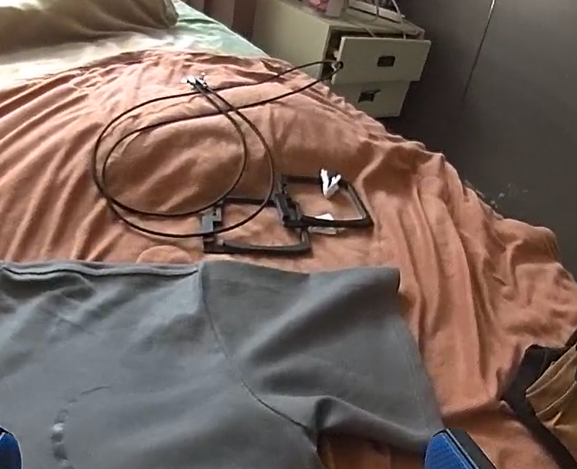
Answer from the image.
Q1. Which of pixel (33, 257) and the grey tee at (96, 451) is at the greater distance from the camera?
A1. Pixel (33, 257) is more distant.

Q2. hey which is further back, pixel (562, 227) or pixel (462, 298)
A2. Pixel (562, 227) is deeper.

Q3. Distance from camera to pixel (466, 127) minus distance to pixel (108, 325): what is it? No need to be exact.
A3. Pixel (466, 127) is farther by 44 inches.

